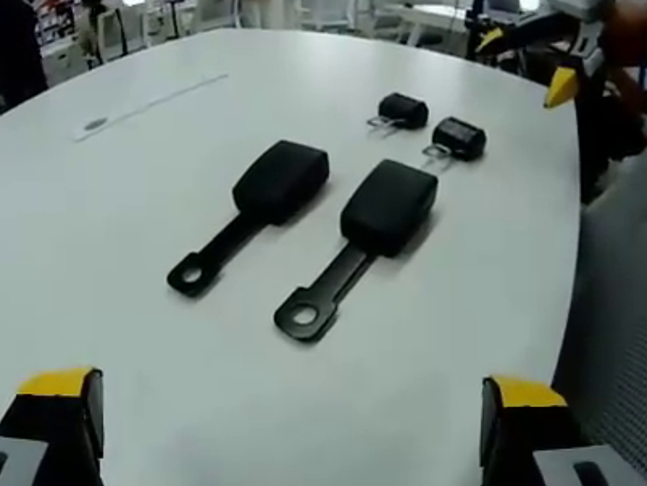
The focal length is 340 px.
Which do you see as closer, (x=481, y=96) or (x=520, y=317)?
(x=520, y=317)

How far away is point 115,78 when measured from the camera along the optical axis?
0.560 meters

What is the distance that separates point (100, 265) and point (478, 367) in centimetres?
26.0

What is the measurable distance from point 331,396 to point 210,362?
6.7 centimetres

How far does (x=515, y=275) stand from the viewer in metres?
0.218

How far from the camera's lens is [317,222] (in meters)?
0.253

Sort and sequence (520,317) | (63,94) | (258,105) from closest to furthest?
1. (520,317)
2. (258,105)
3. (63,94)

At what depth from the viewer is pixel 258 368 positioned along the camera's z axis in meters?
0.173

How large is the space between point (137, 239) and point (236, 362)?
0.432 feet

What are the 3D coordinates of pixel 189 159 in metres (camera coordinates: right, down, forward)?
(-0.133, -0.083, 0.316)

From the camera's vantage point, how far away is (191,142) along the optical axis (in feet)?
1.116

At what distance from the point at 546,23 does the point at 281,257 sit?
1.375ft

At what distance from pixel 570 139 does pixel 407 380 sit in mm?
431

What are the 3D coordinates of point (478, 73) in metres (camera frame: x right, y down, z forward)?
(0.308, -0.317, 0.558)

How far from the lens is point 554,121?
420mm

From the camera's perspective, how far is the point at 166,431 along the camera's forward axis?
0.465ft

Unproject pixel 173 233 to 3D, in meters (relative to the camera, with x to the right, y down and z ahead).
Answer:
(-0.113, -0.006, 0.242)

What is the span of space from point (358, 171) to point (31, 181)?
0.378 m

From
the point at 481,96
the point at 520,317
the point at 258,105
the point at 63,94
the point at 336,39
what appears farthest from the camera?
the point at 336,39

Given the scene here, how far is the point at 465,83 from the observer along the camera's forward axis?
0.502 m

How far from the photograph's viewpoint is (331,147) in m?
0.330

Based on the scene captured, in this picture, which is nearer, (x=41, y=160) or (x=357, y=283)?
(x=357, y=283)

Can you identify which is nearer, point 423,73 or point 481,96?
point 481,96
